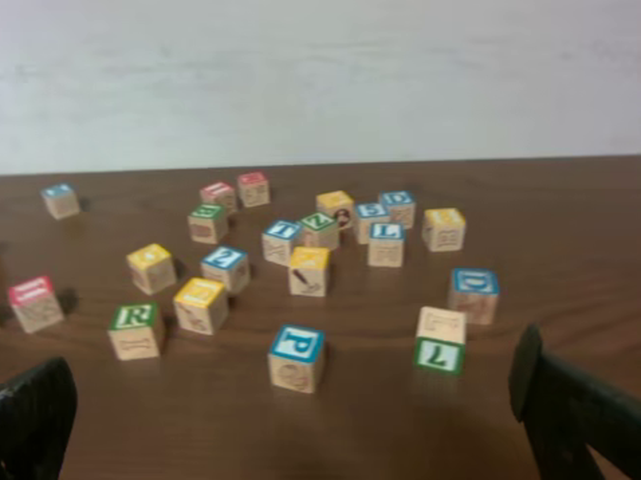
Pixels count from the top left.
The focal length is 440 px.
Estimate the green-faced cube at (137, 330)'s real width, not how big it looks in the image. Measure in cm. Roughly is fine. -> Looks like 4 centimetres.
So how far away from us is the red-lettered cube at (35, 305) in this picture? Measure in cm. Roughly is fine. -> About 35 centimetres.
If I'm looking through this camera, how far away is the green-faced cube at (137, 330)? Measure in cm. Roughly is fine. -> 31 centimetres.
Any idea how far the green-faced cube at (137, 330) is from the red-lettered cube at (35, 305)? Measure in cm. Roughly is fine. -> I'd say 10 centimetres.
